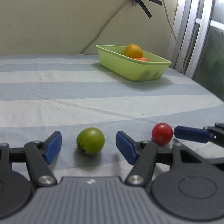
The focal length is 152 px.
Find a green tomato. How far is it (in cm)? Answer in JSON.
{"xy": [90, 141], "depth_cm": 14.1}
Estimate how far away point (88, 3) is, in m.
0.432
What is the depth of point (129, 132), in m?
0.190
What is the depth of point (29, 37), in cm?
43.3
